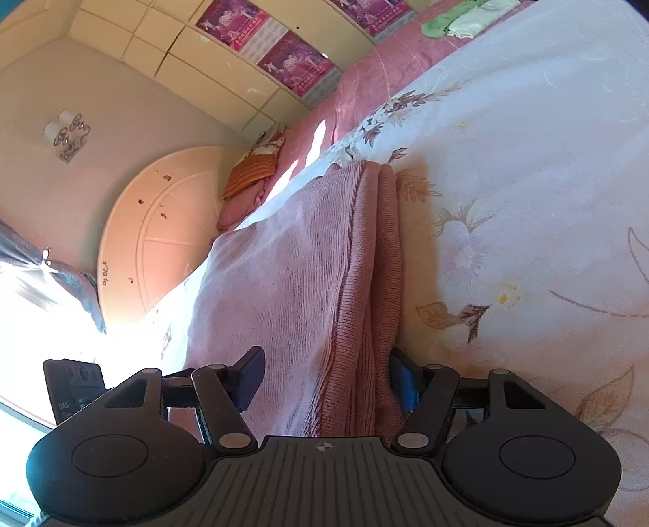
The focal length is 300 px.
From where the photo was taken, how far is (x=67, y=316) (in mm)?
1025

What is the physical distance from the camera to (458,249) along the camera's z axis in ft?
0.462

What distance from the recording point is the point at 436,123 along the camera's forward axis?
19.2cm

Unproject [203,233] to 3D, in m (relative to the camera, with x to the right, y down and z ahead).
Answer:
(-0.709, -0.273, 1.655)

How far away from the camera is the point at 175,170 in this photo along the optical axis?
5.416ft

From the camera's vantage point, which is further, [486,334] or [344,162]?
[344,162]

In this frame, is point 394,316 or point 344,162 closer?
point 394,316

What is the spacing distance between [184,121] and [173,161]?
536mm

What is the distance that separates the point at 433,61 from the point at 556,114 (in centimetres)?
90.8

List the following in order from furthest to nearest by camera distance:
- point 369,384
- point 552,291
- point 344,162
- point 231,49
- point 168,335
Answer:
1. point 231,49
2. point 168,335
3. point 344,162
4. point 369,384
5. point 552,291

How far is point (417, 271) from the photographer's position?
0.157 m

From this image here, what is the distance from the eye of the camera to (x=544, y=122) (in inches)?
4.68

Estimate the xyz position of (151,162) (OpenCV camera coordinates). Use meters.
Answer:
(-1.115, -0.751, 1.601)

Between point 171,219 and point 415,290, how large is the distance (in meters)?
1.684

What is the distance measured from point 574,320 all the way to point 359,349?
0.320 ft

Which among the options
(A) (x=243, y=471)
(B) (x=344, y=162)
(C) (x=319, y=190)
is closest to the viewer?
(A) (x=243, y=471)

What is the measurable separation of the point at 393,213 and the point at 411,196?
0.018 m

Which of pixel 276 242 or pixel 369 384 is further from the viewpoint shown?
pixel 276 242

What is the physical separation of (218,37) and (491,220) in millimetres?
2448

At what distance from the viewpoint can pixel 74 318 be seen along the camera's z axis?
105.0 cm

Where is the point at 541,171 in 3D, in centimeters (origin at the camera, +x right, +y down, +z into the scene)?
(10.7, -5.4, 11.5)

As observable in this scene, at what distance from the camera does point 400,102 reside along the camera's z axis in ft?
0.799

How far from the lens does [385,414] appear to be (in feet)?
0.430
